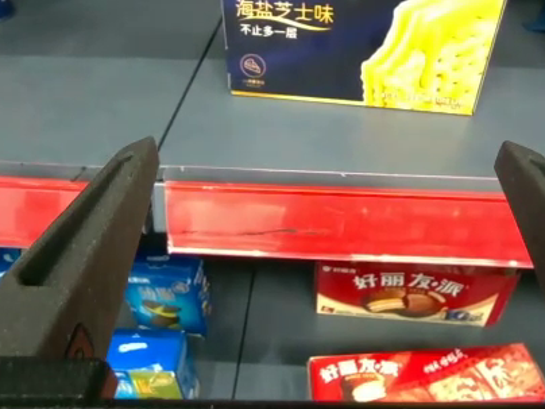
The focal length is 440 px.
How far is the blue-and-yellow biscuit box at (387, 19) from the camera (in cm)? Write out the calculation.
Real size: about 18.3 cm
Opposite edges: (224, 19), (499, 19)
Apparent size = 499 - 224 = 275 px
Depth = focal length * real size / apparent size = 440 * 18.3 / 275 = 29.3 cm
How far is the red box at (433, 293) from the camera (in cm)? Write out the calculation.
Real size: about 26.0 cm
Opposite edges: (317, 289), (508, 297)
Apparent size = sqrt((508 - 317)^2 + (297 - 289)^2) = 191 px
Depth = focal length * real size / apparent size = 440 * 26.0 / 191 = 59.9 cm
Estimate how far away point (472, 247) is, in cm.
25.0
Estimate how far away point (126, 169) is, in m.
0.11
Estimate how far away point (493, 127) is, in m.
0.29
